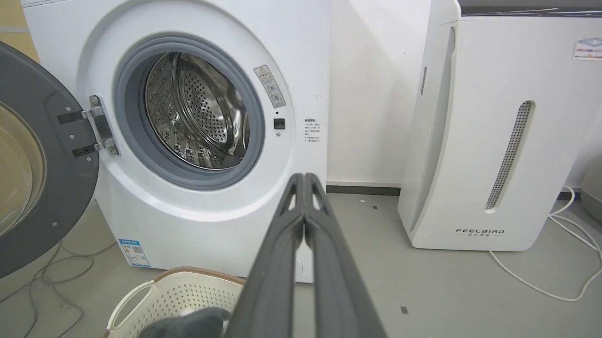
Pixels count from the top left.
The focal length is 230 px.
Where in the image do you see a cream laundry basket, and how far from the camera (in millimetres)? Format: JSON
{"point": [164, 290], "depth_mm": 532}
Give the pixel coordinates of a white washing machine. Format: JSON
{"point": [197, 225]}
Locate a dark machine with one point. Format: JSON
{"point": null}
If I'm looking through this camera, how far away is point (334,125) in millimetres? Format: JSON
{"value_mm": 960}
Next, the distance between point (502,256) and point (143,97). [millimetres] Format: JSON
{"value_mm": 1140}
